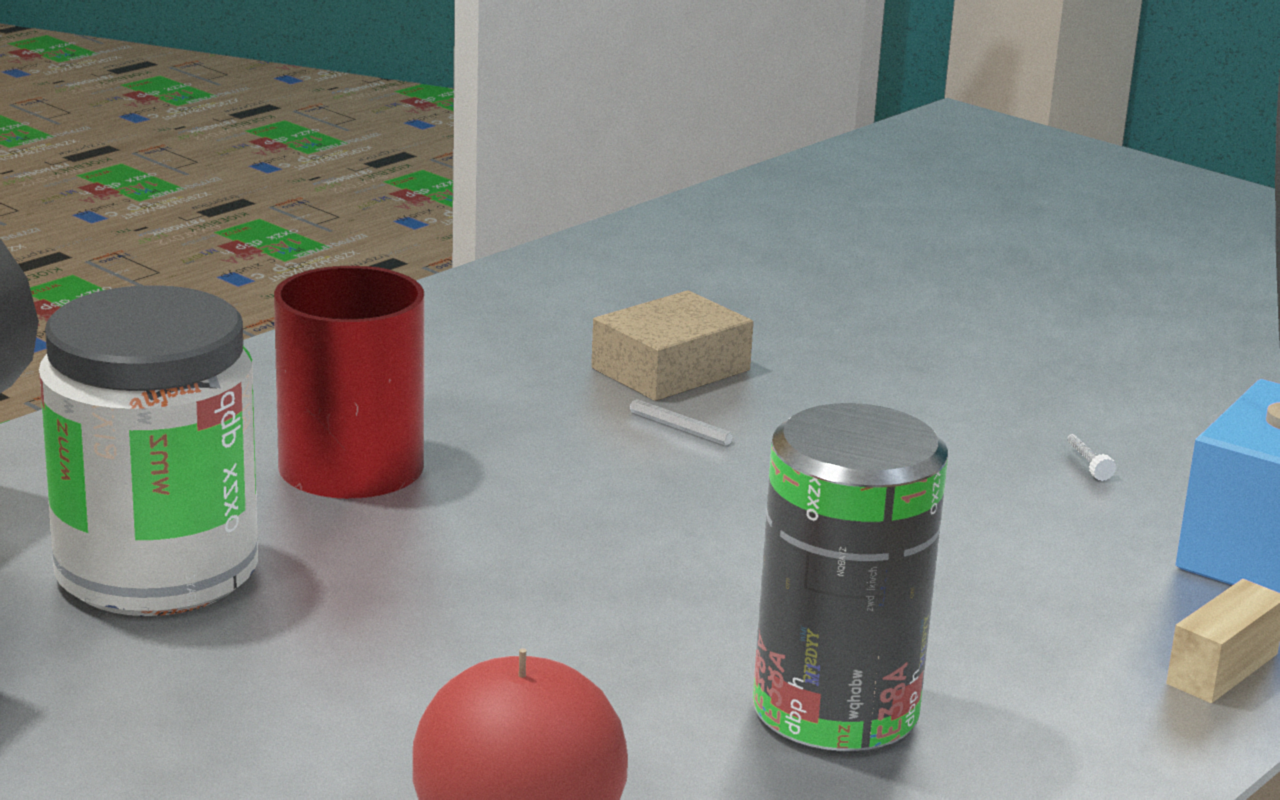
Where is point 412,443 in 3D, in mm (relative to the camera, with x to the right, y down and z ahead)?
(-106, 20, 1074)

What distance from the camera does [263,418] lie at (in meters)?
1.139

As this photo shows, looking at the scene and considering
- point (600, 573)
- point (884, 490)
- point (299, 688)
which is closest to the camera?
point (884, 490)

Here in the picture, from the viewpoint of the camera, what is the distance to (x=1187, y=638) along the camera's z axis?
3.065ft

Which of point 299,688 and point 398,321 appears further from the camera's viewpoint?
point 398,321

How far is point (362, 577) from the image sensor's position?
39.34 inches

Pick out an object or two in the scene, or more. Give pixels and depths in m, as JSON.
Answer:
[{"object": "box", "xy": [671, 344], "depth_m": 1.171}, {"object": "block", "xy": [1225, 641], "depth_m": 0.926}]

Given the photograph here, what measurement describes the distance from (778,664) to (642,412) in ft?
0.965

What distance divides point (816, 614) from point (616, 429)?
0.299 metres

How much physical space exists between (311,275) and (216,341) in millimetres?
157

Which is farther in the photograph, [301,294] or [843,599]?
[301,294]

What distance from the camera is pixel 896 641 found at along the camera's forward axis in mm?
870

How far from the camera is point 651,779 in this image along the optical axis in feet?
2.850

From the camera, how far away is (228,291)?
12.195 feet

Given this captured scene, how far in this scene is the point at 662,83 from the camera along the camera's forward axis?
2.860 m

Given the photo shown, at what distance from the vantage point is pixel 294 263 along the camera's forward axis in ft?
12.597

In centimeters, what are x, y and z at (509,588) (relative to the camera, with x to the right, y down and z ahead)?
(-5.6, 8.1, 99.6)

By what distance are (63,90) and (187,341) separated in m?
3.879
